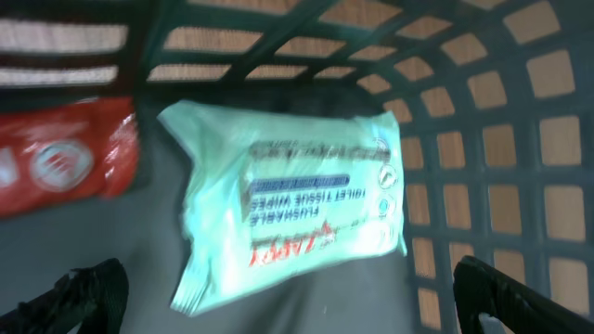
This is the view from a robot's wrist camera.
[request] The spot at pixel (238, 122) vs the spot at pixel (104, 181): is the first one farther from the camera? Yes or no?
[reply] Yes.
[request] Could you estimate how far the spot at pixel (517, 251) is from the camera? Reply in plain English.
[reply] The spot at pixel (517, 251) sits about 5.9 inches away.
[request] quick check: the spot at pixel (342, 54) or the spot at pixel (426, 91) closer to cam? Reply in plain English.
[reply] The spot at pixel (342, 54).
[request] What's the depth to the spot at pixel (307, 143)? Reply in plain English.
[reply] 5.3 inches.
[request] Say the depth of the spot at pixel (328, 168). Reply in plain English.
[reply] It's about 5.5 inches away.
[request] What is the true 3D distance from the spot at pixel (104, 181) to the spot at pixel (517, 251)? Reply in plain English.
[reply] 7.3 inches or so.
